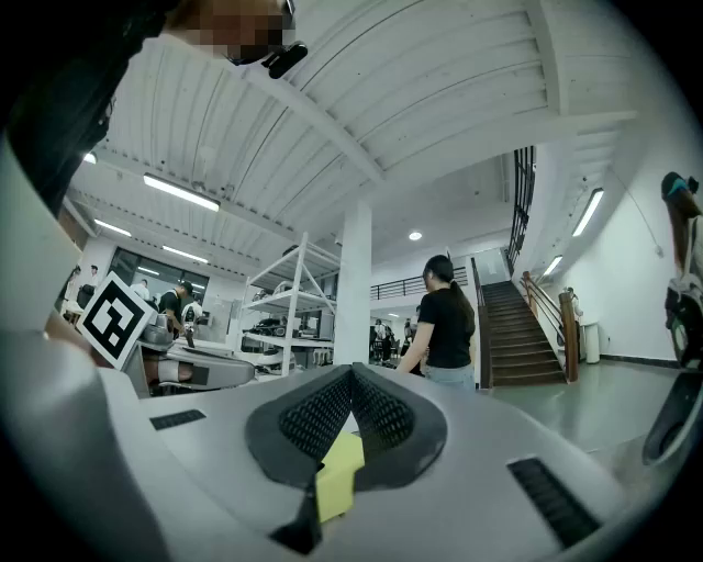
Q: Depth of point (486, 327) from the viewer?
a) 10.0 m
b) 4.6 m
c) 2.1 m
d) 1.0 m
A: c
Q: Could you estimate how far point (369, 229) is from the camera?
a) 1.1 m
b) 1.9 m
c) 3.1 m
A: b
Q: Point (263, 370) is how far from the camera?
a) 0.8 m
b) 1.5 m
c) 2.6 m
A: b
Q: Need to know if point (286, 233) is further from the camera than point (247, 306).
a) No
b) Yes
A: b
Q: checking depth order, point (260, 329) or point (347, 244) nearer the camera?
a) point (347, 244)
b) point (260, 329)
A: a
Q: If you measured straight from point (247, 306) to point (369, 229) with a ruler, what would you get?
a) 5.8 m
b) 2.1 m
c) 3.4 m
A: b
